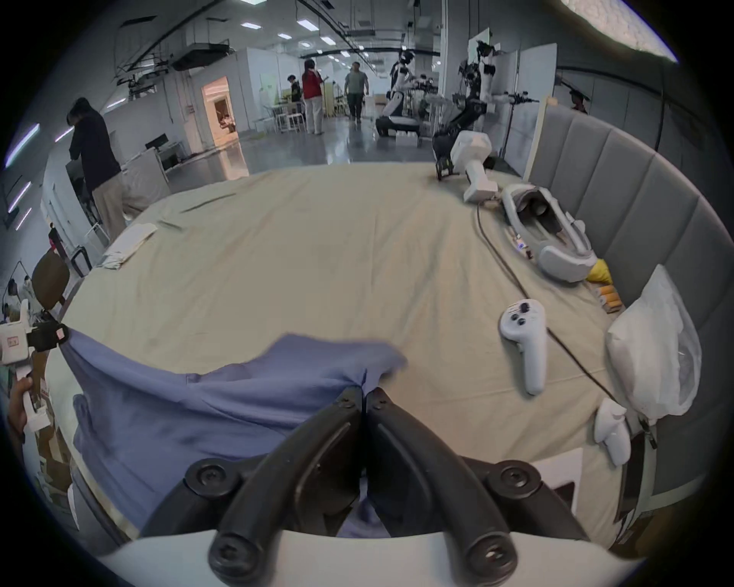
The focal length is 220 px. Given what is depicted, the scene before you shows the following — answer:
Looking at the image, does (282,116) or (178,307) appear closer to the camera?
(178,307)

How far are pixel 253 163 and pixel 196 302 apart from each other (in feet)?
10.711

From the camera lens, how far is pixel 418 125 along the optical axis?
2.630 meters

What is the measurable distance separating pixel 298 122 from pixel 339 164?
5.043 metres

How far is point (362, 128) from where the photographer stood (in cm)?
344.2

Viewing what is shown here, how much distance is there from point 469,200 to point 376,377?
1.609 feet

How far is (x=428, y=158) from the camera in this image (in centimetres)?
213.7

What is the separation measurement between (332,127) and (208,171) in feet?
8.765

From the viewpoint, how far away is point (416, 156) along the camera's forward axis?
2.183 m

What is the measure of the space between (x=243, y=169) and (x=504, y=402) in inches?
135.31

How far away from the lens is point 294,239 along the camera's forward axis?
38.7cm

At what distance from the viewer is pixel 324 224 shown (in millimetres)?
418

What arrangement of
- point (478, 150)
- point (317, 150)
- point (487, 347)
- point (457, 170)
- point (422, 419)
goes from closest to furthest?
1. point (422, 419)
2. point (487, 347)
3. point (478, 150)
4. point (457, 170)
5. point (317, 150)

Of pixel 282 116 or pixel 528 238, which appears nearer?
pixel 528 238

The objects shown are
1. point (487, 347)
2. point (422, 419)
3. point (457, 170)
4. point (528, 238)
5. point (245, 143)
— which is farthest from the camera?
point (245, 143)

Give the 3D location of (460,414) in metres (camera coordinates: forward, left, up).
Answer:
(0.200, -0.102, -0.131)

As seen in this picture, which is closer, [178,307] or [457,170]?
[178,307]

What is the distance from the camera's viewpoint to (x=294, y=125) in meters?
3.900

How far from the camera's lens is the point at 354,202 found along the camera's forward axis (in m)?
0.472

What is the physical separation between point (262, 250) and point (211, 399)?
11.00 inches

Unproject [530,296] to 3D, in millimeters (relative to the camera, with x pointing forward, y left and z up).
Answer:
(290, -266, -4)

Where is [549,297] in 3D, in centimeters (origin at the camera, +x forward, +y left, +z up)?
(28.7, -31.2, -0.7)

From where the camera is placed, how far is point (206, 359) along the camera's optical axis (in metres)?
0.238
